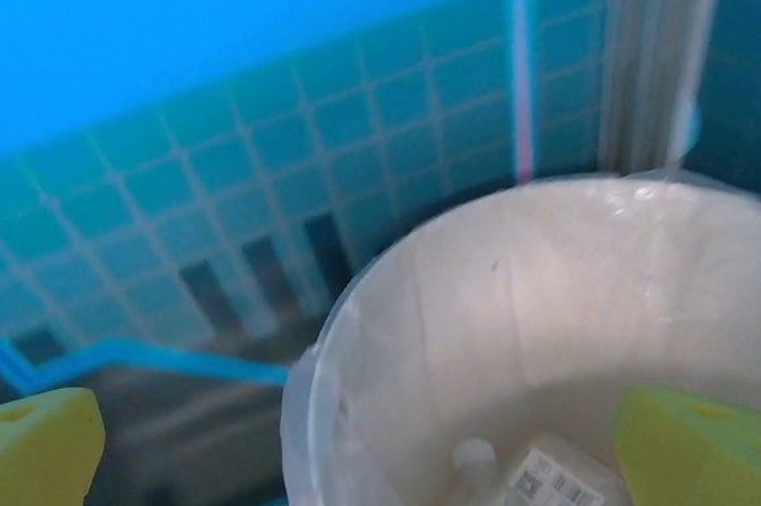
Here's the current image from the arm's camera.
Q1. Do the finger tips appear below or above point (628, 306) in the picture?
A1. Below.

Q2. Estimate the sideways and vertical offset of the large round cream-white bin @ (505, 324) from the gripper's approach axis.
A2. 4.1 inches right / 5.6 inches down.

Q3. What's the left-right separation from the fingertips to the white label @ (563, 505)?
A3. 6.0 inches right.

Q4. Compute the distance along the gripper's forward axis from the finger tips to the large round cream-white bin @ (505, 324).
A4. 8.3 inches.

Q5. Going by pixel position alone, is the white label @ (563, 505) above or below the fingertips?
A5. Below.

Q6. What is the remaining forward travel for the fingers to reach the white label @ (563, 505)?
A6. 6.7 inches.

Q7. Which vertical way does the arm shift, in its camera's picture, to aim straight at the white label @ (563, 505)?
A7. Down.

